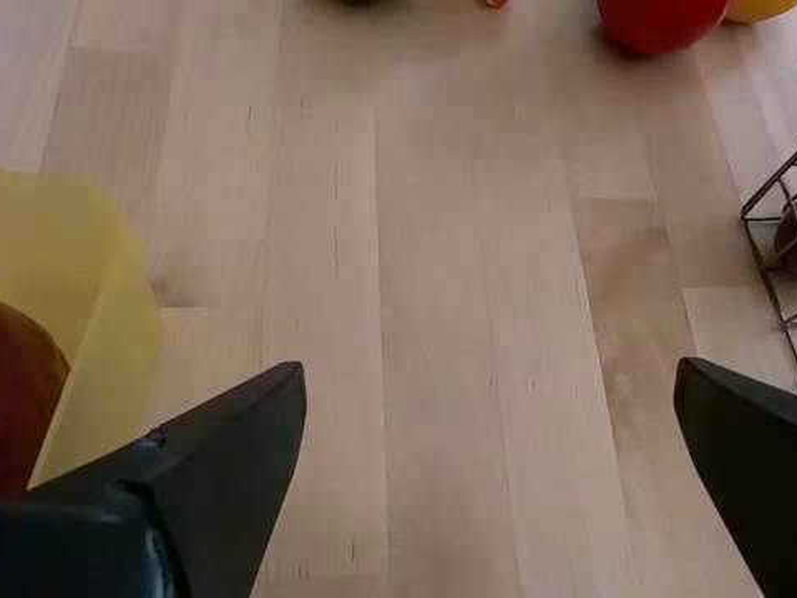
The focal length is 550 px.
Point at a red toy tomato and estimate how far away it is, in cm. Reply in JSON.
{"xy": [653, 25], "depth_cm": 27.9}
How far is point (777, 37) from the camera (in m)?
0.34
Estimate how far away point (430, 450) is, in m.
0.22
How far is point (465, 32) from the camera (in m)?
0.30
